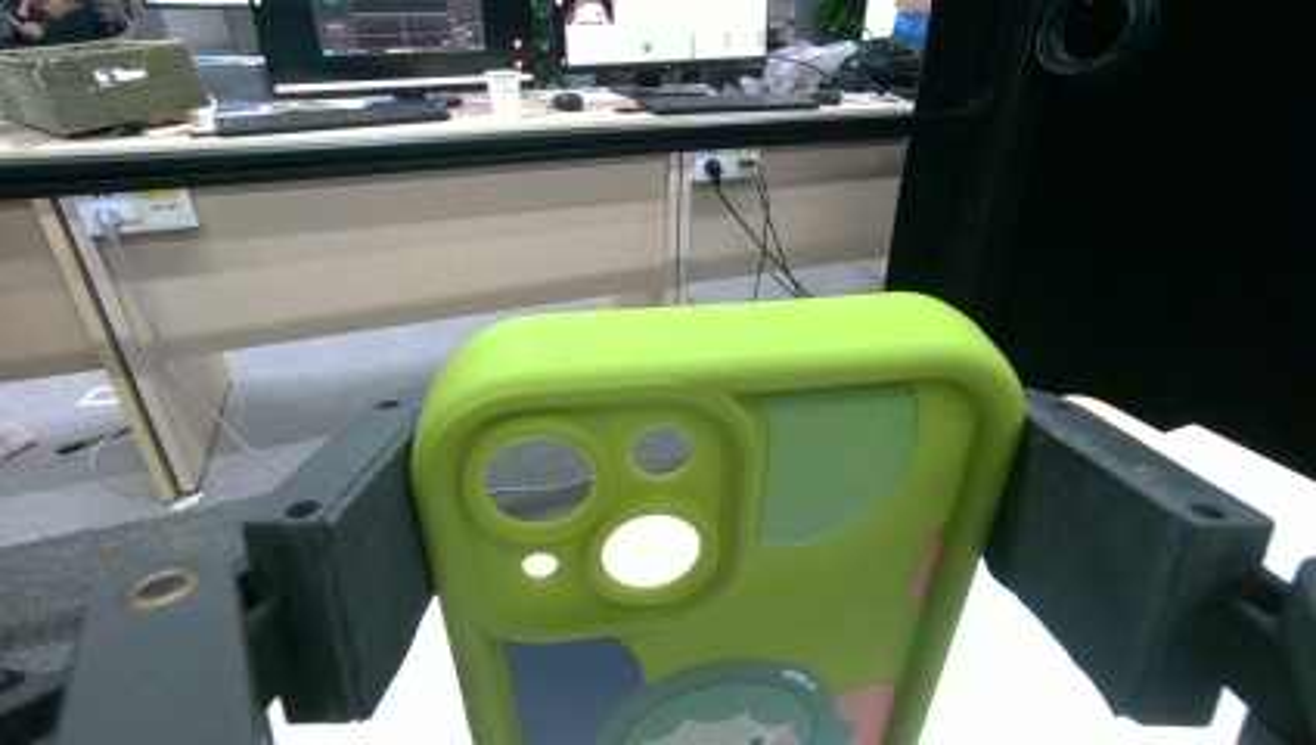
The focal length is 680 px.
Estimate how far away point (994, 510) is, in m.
0.092
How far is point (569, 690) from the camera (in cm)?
9.5
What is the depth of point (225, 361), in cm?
197.1
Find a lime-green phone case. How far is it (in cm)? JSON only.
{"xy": [709, 473], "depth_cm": 8.4}
